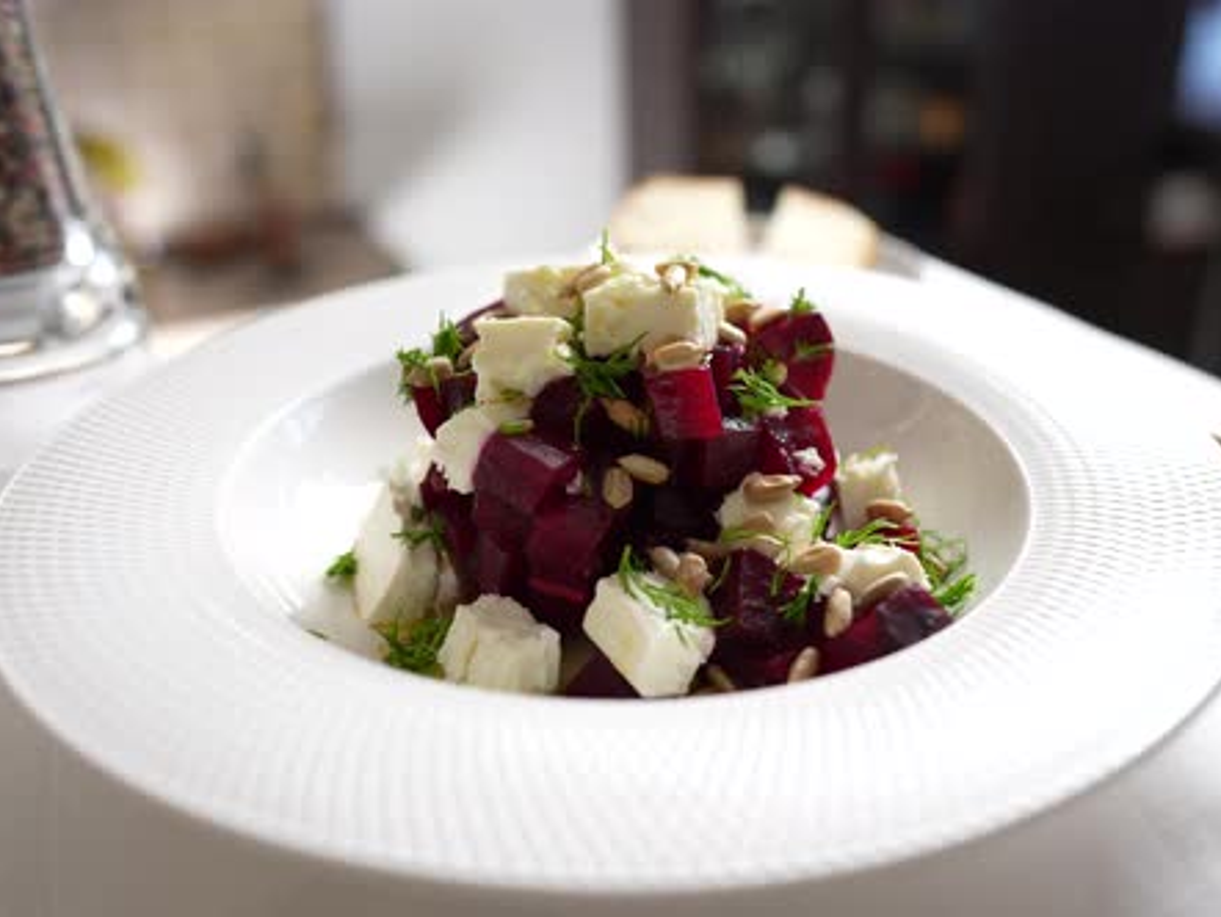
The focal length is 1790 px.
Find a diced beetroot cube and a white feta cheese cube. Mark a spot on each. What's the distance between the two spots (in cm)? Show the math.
Diced beetroot cube: at (885, 628), depth ≈ 36.1 cm
White feta cheese cube: at (647, 313), depth ≈ 39.1 cm
Offset across the image ≈ 8.2 cm
Depth offset = 39.1 − 36.1 = 3.0 cm
Straight-line distance = √(offset across the image² + depth offset²) = √(8.2² + 3.0²) = 8.7 cm
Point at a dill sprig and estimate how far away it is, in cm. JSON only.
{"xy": [664, 595], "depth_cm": 37.4}
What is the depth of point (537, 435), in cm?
38.8
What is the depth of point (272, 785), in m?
0.309
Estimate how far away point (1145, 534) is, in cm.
38.2
